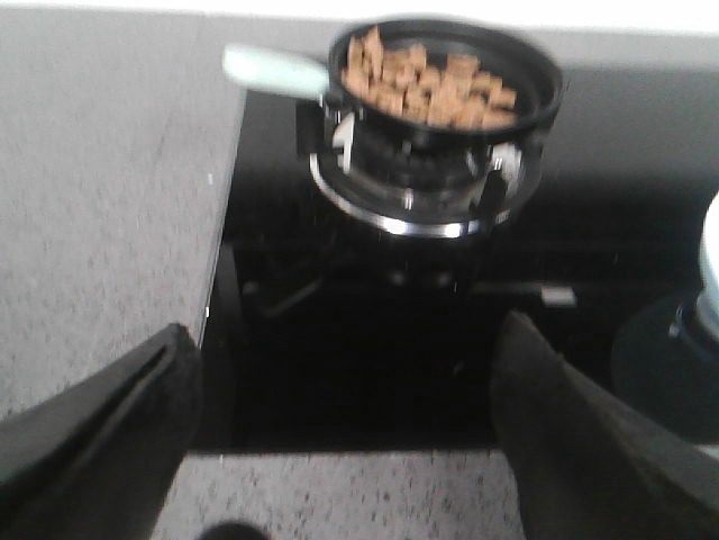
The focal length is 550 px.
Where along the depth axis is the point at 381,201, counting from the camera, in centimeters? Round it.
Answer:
39
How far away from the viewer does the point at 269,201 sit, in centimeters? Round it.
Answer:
40
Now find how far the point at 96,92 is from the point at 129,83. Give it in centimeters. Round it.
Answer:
3
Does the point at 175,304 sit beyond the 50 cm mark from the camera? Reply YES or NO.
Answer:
NO
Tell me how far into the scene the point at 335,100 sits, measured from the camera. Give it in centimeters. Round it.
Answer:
38
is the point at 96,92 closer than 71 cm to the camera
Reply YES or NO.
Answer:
YES
